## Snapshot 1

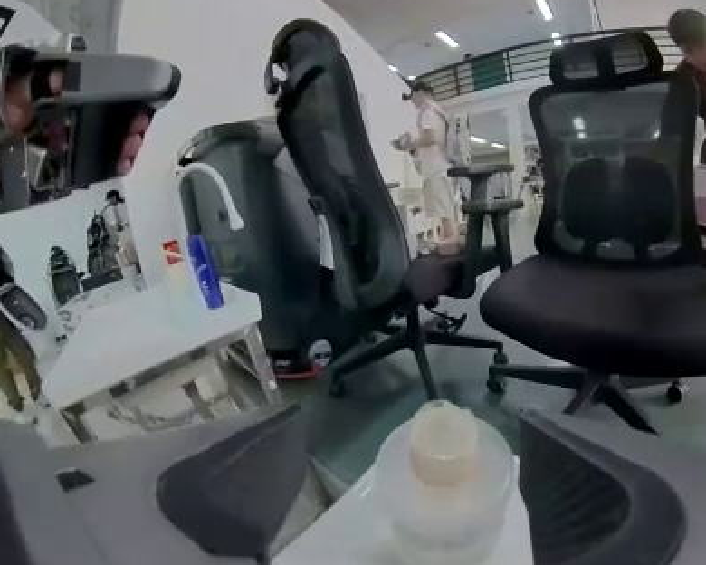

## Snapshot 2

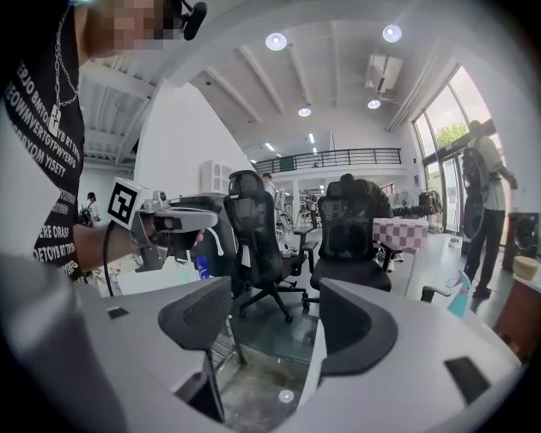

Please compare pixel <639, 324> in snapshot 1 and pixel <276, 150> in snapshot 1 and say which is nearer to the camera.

Should be pixel <639, 324> in snapshot 1.

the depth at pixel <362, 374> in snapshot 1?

Close to 1106 millimeters.

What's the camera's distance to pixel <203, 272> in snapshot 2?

637 millimeters from the camera.

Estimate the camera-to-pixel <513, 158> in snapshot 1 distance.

Pixel <513, 158> in snapshot 1 sits about 4634 millimeters away.

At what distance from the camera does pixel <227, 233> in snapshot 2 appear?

It's 1182 millimeters away.

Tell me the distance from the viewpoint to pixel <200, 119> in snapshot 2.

2138 millimeters or so.

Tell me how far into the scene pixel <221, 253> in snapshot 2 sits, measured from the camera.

Estimated at 697 millimeters.

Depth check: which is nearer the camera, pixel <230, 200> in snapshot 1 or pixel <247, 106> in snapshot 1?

Pixel <230, 200> in snapshot 1, I think.

